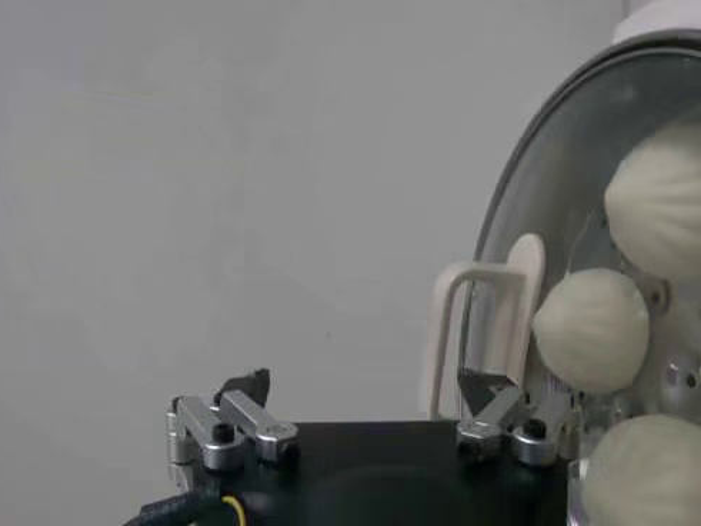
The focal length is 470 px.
In camera coordinates, the surface at (647,279) has a depth of 275 millimeters.
The distance from the surface at (306,306) to the surface at (64,413) is 329 millimeters.
The camera is separated from the surface at (460,86) by 569 millimeters.
